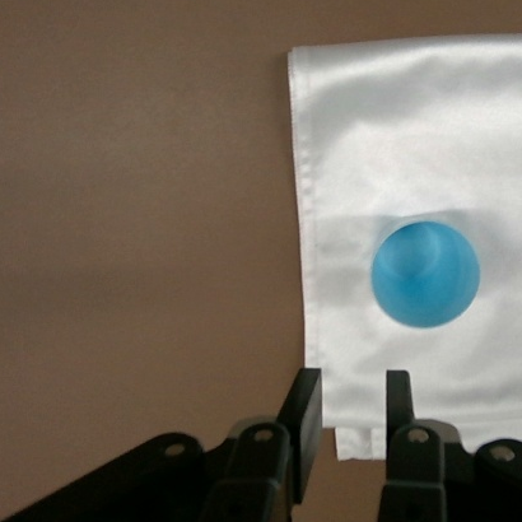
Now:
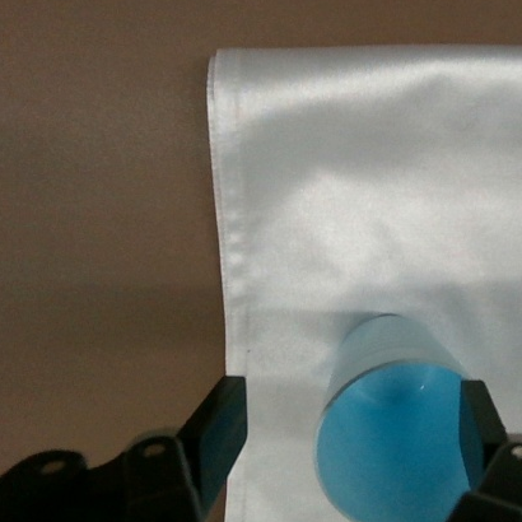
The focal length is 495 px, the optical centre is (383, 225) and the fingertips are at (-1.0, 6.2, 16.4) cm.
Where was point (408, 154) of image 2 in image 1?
[414, 109]
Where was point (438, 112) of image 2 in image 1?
[433, 80]
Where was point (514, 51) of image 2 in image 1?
[479, 37]
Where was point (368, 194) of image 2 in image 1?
[390, 136]
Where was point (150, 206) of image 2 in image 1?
[249, 152]
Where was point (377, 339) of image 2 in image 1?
[400, 235]
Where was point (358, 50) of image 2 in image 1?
[380, 42]
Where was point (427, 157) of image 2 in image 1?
[427, 110]
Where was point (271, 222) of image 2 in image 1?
[328, 157]
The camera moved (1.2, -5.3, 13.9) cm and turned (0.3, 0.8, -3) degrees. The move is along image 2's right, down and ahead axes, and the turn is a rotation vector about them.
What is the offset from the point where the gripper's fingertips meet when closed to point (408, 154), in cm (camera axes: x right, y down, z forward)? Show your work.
Same point in image 1: (414, 109)
Lens distortion: small
Corrected for the turn = (414, 109) rotated by (-0.3, -0.8, 3) degrees = (413, 113)
Parallax in y = 113 − 154 = -41 px
Pixels from centre = 113 − 225 = -112 px
Depth = (focal length × move down − pixels from centre × move ahead) ÷ parallax = (495 × (-5.3) − (-112) × 13.9) ÷ (-41) = (-2623.5 − (-1556.8)) ÷ (-41) = -1066.7 ÷ (-41) = 26.0 cm
Right of the camera = (x − centre x) × depth ÷ focal length = (408 − 383) × 26.0 ÷ 495 = 1.3 cm
Down from the camera = (y − centre y) × depth ÷ focal length = (154 − 225) × 26.0 ÷ 495 = -3.7 cm
Offset = (right, down, depth) − fingertips = (1.3, -3.7, 26.0) − (-1.0, 6.2, 16.4) = (2.3, -9.9, 9.6) cm
Would closing now pinch that exact spot? no
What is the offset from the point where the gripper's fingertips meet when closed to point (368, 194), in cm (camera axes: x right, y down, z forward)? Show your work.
Same point in image 1: (390, 136)
Lens distortion: small
Corrected for the turn = (390, 136) rotated by (-0.3, -0.8, 3) degrees = (388, 139)
Parallax in y = 139 − 194 = -55 px
Pixels from centre = 139 − 225 = -86 px
Depth = (focal length × move down − pixels from centre × move ahead) ÷ parallax = (495 × (-5.3) − (-86) × 13.9) ÷ (-55) = (-2623.5 − (-1195.4)) ÷ (-55) = -1428.1 ÷ (-55) = 26.0 cm
Right of the camera = (x − centre x) × depth ÷ focal length = (368 − 383) × 26.0 ÷ 495 = -0.8 cm
Down from the camera = (y − centre y) × depth ÷ focal length = (194 − 225) × 26.0 ÷ 495 = -1.6 cm
Offset = (right, down, depth) − fingertips = (-0.8, -1.6, 26.0) − (-1.0, 6.2, 16.4) = (0.2, -7.8, 9.6) cm
Would closing now pinch that exact spot? no
